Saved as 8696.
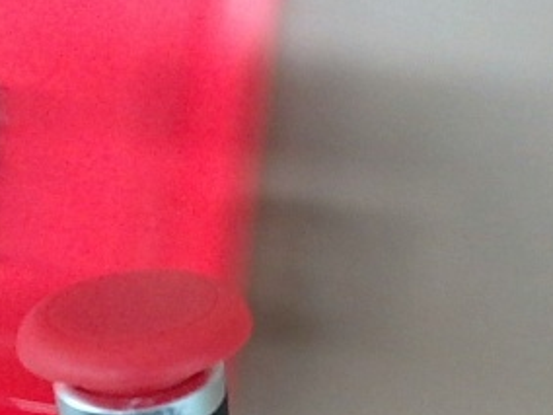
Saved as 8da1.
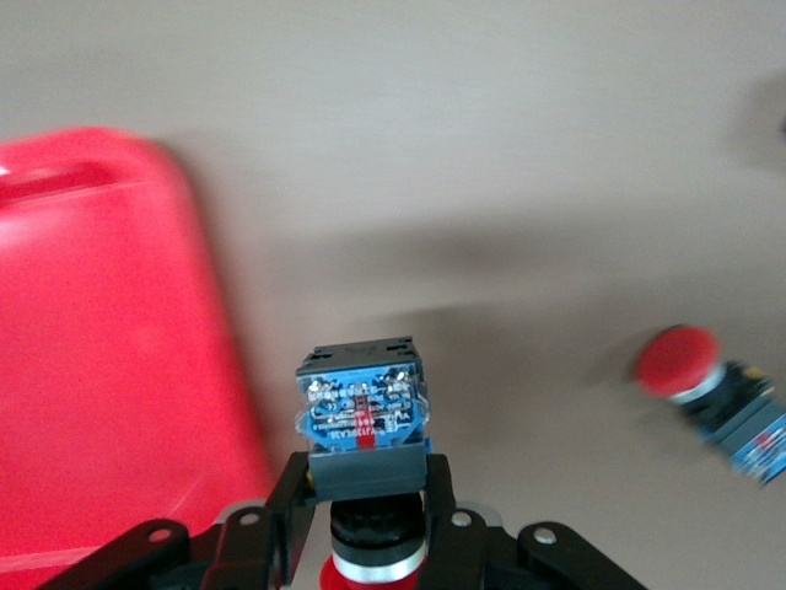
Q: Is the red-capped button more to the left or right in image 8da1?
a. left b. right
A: b
